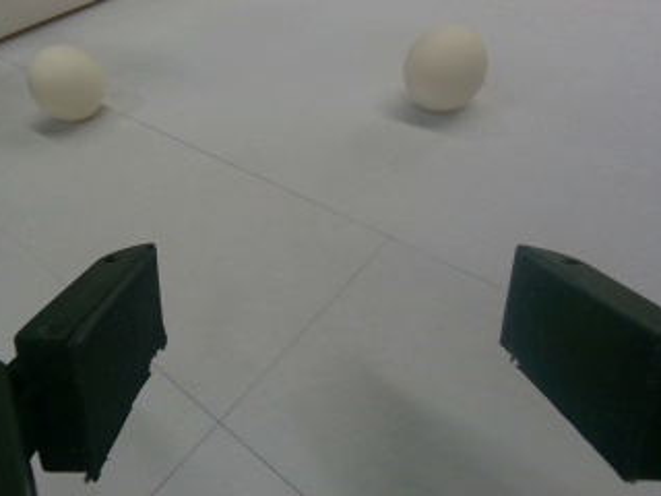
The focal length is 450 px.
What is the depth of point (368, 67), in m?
0.274
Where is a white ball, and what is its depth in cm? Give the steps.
Position in the image: (447, 63)
Edges: (403, 69), (486, 69)
Span in the image = 486 − 403 = 83 px
Actual span ≈ 3.8 cm
Depth = focal length × actual span ÷ span in the image = 450 × 3.8 ÷ 83 = 20.6 cm
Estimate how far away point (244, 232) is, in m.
0.184
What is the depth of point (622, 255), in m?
0.159
